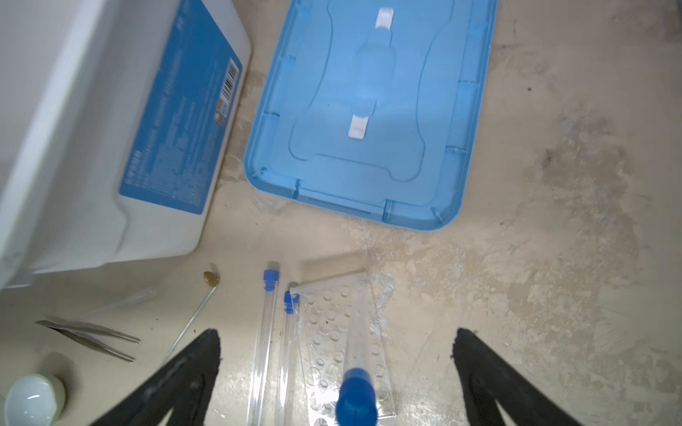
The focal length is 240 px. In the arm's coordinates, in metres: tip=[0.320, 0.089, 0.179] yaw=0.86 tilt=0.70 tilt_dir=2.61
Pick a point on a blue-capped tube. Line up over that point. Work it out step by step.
Blue-capped tube: pixel (356, 398)
Where the gripper would land: (358, 297)
Error right in the picture: about 0.008 m
Error up in the picture: about -0.018 m
Picture right, in the arm's axes = (cos(yaw), sin(yaw)) = (cos(0.86), sin(0.86)) = (0.652, 0.758)
Picture up, in the arm's axes = (-sin(yaw), cos(yaw)) = (-0.758, 0.652)
Move = error right * picture right + error up * picture up = 0.008 * (0.652, 0.758) + (-0.018) * (-0.758, 0.652) = (0.019, -0.006) m
Target = tip + move = (0.320, 0.089) + (0.019, -0.006) = (0.339, 0.083) m
Distance to move = sqrt(0.019^2 + (-0.006)^2) = 0.01992 m
Lined up to begin with (within 0.02 m)? 0.01992 < 0.02, so yes
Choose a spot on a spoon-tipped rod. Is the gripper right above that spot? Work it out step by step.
Spoon-tipped rod: pixel (192, 317)
Where the gripper would land: (358, 297)
Error right in the picture: about -0.191 m
Error up in the picture: about -0.022 m
Picture right, in the arm's axes = (cos(yaw), sin(yaw)) = (cos(0.86), sin(0.86)) = (0.652, 0.758)
Picture up, in the arm's axes = (-sin(yaw), cos(yaw)) = (-0.758, 0.652)
Move = error right * picture right + error up * picture up = -0.191 * (0.652, 0.758) + (-0.022) * (-0.758, 0.652) = (-0.108, -0.159) m
Target = tip + move = (0.320, 0.089) + (-0.108, -0.159) = (0.212, -0.070) m
Distance to move = sqrt((-0.108)^2 + (-0.159)^2) = 0.192 m
Lined up (within 0.02 m)? 0.192 >= 0.02, so no
